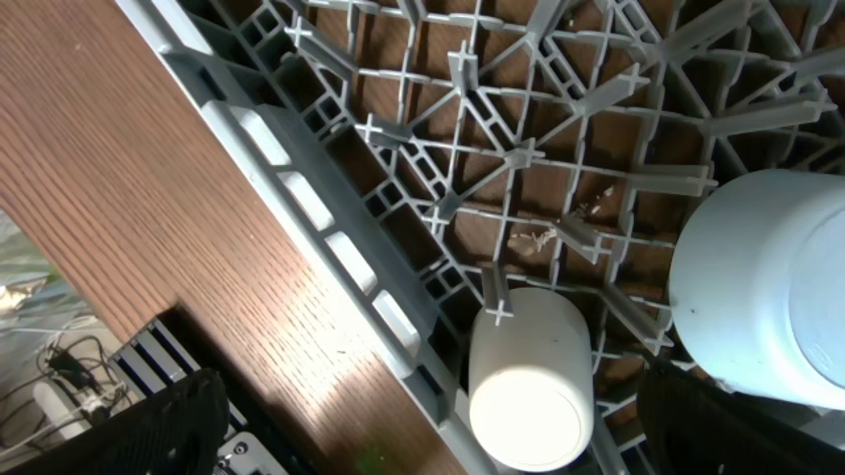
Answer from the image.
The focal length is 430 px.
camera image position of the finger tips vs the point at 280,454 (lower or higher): higher
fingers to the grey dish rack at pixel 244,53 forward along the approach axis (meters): 0.227
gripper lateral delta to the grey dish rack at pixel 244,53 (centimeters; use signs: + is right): -11.6
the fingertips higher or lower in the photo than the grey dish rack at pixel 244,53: lower
